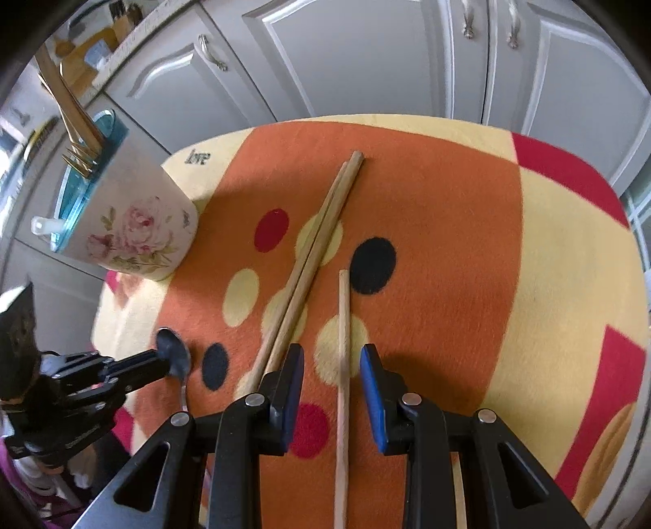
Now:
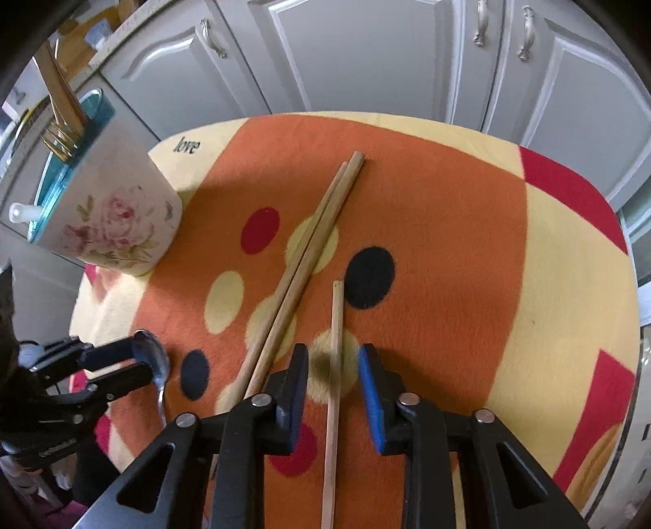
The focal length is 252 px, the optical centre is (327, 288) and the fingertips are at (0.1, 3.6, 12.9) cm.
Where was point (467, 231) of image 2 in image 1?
[464, 218]
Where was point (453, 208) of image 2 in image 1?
[449, 198]
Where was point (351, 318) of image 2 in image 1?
[358, 303]
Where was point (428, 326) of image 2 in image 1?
[430, 310]
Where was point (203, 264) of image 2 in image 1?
[220, 264]
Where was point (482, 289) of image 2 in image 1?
[481, 274]
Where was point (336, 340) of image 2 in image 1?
[344, 327]
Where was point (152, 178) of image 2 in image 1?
[168, 189]
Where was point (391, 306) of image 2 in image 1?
[394, 290]
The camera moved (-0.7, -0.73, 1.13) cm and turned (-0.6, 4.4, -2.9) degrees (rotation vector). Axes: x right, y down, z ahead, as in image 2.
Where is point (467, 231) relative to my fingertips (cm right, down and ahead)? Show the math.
Match in image 1: (464, 218)
Lens distortion: noticeable, but triangulation still works here
With the camera's turn undone = (464, 218) rotated by (0.6, -4.4, 2.9) degrees = (443, 224)
Shift in x = 443 - 467 = -24 px
Pixels from centre = 443 - 327 = 116 px
Depth = (focal length * move right - pixels from centre * move ahead) / shift = (252 * (-0.7) - 116 * 1.13) / (-24) = (-176.4 - 131.08) / (-24) = -307.48 / (-24) = 12.8 cm
Right of the camera ~ 8.2 cm
Down from the camera ~ -3.3 cm
From the fingertips = (right, down, depth) - fingertips = (8.2, -3.3, 12.8) - (0.1, 3.6, 12.9) = (8.1, -6.9, -0.1) cm
Would closing now pinch that exact spot? no
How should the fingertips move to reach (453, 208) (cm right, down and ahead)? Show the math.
Match in image 1: (449, 198)
Lens distortion: noticeable, but triangulation still works here
With the camera's turn undone = (449, 198) rotated by (0.6, -4.4, 2.9) degrees = (431, 204)
Shift in x = 431 - 453 = -22 px
Pixels from centre = 431 - 327 = 104 px
Depth = (focal length * move right - pixels from centre * move ahead) / shift = (252 * (-0.7) - 104 * 1.13) / (-22) = (-176.4 - 117.52) / (-22) = -293.92 / (-22) = 13.4 cm
Right of the camera ~ 7.6 cm
Down from the camera ~ -4.8 cm
From the fingertips = (right, down, depth) - fingertips = (7.6, -4.8, 13.4) - (0.1, 3.6, 12.9) = (7.5, -8.4, 0.5) cm
Would closing now pinch that exact spot? no
